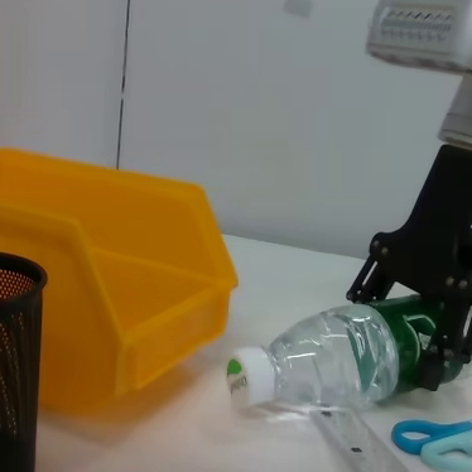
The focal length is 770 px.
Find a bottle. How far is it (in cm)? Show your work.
Pixel: (347, 357)
Edges: (328, 310), (342, 406)
Size in the image = √((342 − 328)² + (406 − 310)²) = 97 px
Physical size ≈ 5.7 cm
Depth = focal length × physical size ÷ size in the image = 770 × 5.7 ÷ 97 = 45.2 cm
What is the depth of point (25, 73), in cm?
70.7
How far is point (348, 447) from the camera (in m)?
0.43
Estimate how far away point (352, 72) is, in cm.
83.2
